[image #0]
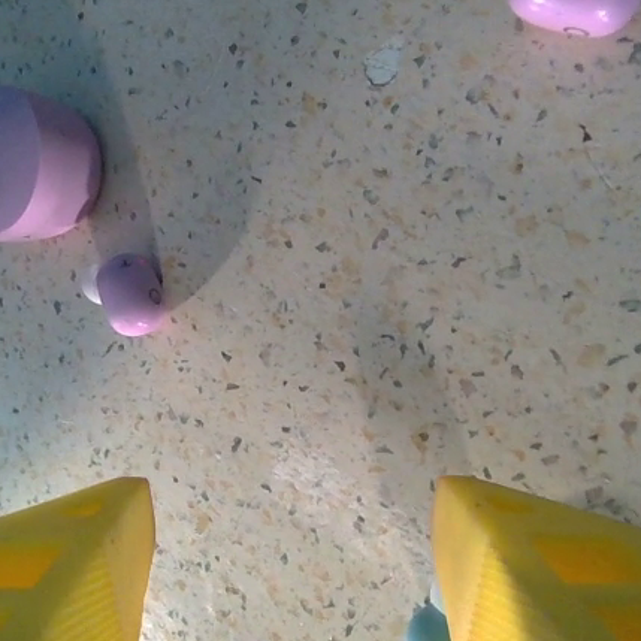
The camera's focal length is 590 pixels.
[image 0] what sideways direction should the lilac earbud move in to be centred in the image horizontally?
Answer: right
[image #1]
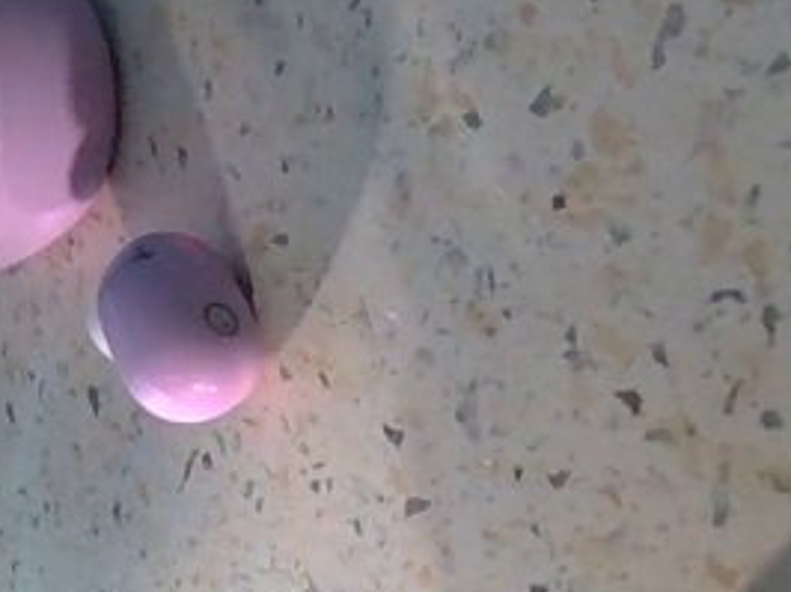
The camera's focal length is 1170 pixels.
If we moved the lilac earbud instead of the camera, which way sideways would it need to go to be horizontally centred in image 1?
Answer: right
